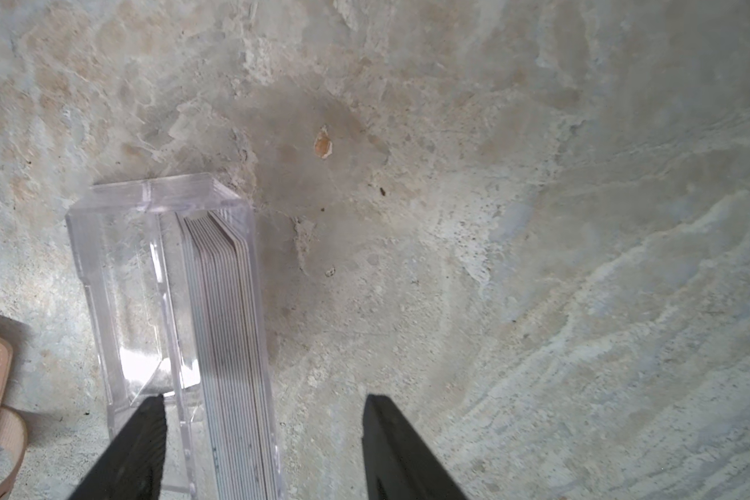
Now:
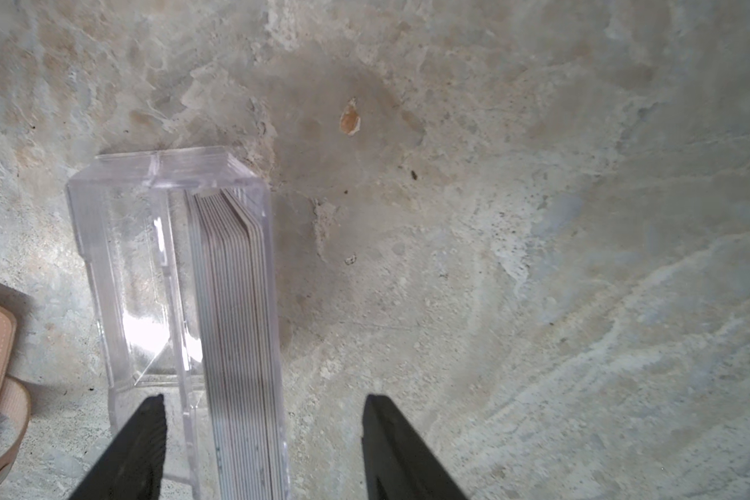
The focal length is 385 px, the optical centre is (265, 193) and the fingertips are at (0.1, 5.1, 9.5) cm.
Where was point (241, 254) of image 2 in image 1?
[229, 267]
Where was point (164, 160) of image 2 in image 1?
[154, 187]
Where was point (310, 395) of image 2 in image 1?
[299, 404]
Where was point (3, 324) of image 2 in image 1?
out of view
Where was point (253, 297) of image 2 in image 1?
[241, 305]
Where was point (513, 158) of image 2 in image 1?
[468, 173]
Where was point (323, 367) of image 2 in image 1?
[310, 376]
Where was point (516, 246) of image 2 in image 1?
[477, 252]
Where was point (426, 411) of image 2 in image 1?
[408, 412]
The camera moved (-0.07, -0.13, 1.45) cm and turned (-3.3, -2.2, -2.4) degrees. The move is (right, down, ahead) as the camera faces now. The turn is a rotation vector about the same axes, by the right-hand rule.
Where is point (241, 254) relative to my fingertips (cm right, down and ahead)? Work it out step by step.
Match in image 1: (229, 267)
Lens distortion: small, but non-square pixels can throw off triangulation
Estimated depth ~ 9.7 cm
Right of the camera = (x - centre x) * depth / focal length = (241 - 265) * 9.7 / 385 = -0.6 cm
Down from the camera = (y - centre y) * depth / focal length = (254 - 193) * 9.7 / 385 = 1.5 cm
From the fingertips = (right, down, depth) - fingertips = (-0.6, 1.5, 9.7) - (0.1, 5.1, 9.5) = (-0.7, -3.6, 0.2) cm
Would the fingertips close on that exact spot? no
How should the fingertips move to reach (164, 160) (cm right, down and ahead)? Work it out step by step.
Match in image 1: (154, 187)
Lens distortion: small
Without the rotation = (154, 187) rotated by (3.3, 2.2, 2.4) degrees = (170, 161)
Parallax in x = 170 - 164 = 6 px, too small to triangulate
Estimated depth ~ 16.6 cm
Right of the camera = (x - centre x) * depth / focal length = (164 - 265) * 16.6 / 385 = -4.4 cm
Down from the camera = (y - centre y) * depth / focal length = (160 - 193) * 16.6 / 385 = -1.4 cm
From the fingertips = (right, down, depth) - fingertips = (-4.4, -1.4, 16.6) - (0.1, 5.1, 9.5) = (-4.5, -6.5, 7.1) cm
Would the fingertips close on that exact spot? no
